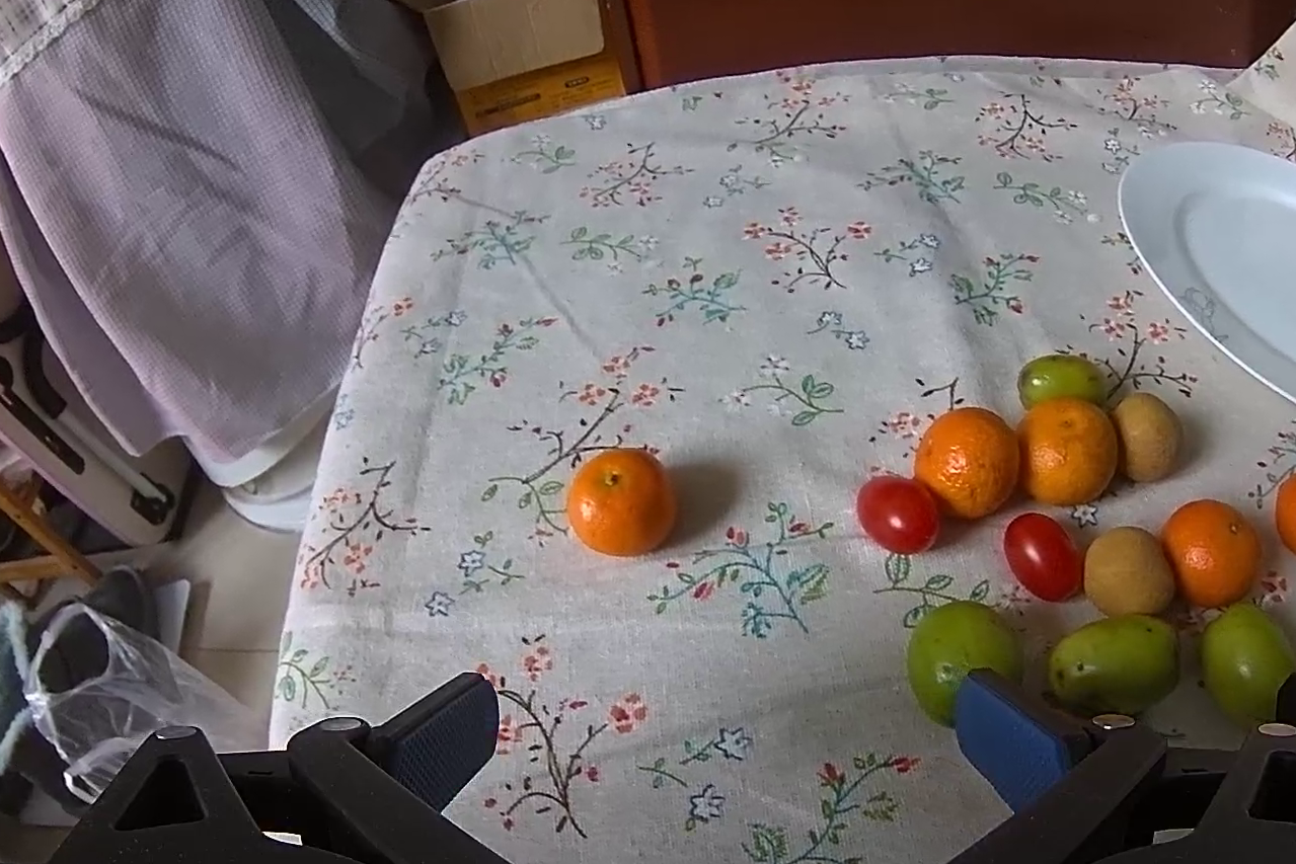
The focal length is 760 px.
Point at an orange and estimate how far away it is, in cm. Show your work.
Location: (968, 459)
Edges: (933, 421), (1007, 498)
Span in pixels = √((1007 - 933)² + (498 - 421)²) = 107 px
Actual span ≈ 3.1 cm
Distance from the camera = focal length · actual span / span in pixels = 760 · 3.1 / 107 = 22.0 cm
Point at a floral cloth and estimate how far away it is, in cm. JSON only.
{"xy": [759, 276], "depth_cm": 30.2}
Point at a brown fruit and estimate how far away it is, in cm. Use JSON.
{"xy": [1125, 564], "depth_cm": 18.9}
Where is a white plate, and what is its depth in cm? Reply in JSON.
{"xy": [1272, 257], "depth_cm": 27.9}
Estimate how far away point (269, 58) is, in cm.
36.0
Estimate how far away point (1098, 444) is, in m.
0.21
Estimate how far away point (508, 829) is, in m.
0.18
